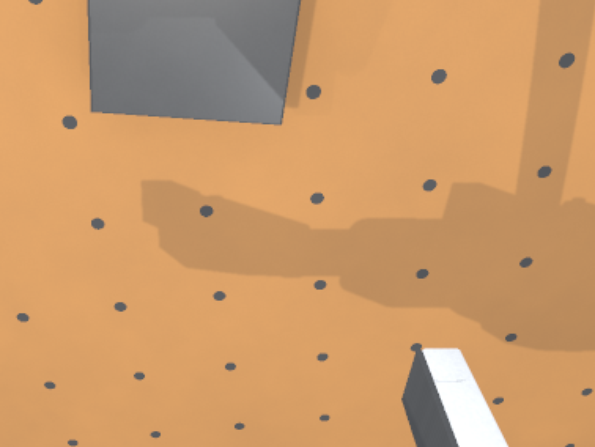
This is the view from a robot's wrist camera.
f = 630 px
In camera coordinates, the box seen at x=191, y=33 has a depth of 7.3 inches.
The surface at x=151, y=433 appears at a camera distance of 12.2 inches.
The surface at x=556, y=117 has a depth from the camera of 9.5 inches.
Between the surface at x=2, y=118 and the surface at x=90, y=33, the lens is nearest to the surface at x=90, y=33.
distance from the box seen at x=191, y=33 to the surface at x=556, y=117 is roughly 5.3 inches
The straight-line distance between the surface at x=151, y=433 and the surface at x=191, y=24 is 8.3 inches.
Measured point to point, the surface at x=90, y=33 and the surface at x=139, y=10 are 0.6 inches apart.
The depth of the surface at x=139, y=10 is 7.1 inches.
